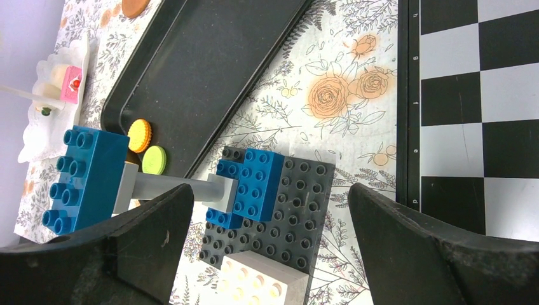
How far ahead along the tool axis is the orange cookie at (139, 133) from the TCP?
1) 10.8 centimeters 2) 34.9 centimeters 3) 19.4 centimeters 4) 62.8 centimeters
3
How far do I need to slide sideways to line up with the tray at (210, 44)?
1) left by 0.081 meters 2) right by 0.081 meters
1
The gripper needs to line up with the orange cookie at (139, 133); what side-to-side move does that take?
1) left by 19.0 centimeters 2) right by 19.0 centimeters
1
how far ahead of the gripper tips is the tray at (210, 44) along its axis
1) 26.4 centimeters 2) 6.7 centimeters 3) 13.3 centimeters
1
